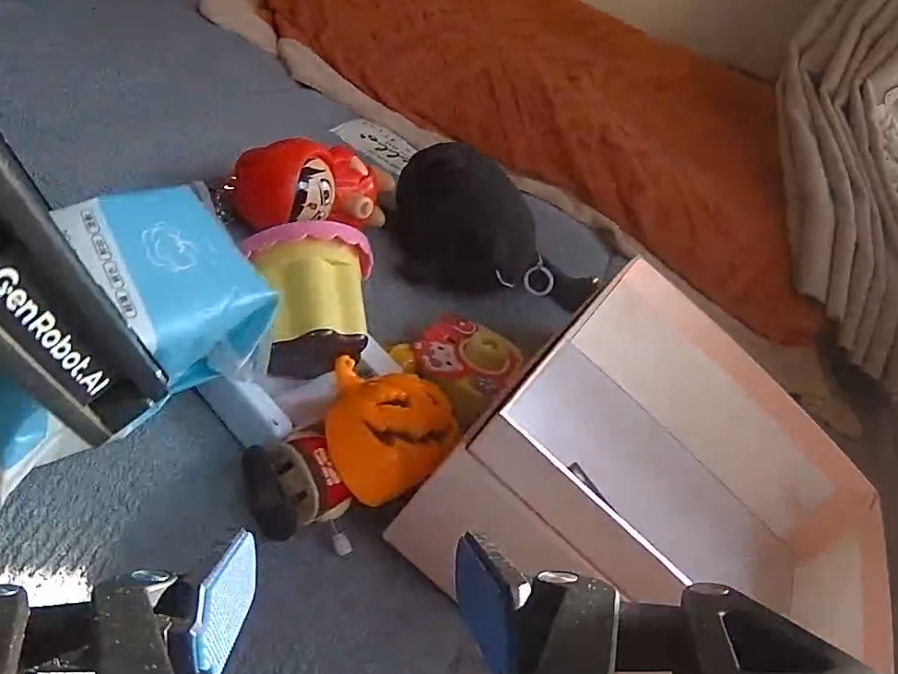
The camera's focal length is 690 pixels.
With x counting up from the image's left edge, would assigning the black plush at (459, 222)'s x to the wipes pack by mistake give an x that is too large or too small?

Too large

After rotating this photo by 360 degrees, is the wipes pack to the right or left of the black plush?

Left

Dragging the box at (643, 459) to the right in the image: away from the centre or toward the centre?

Away from the centre

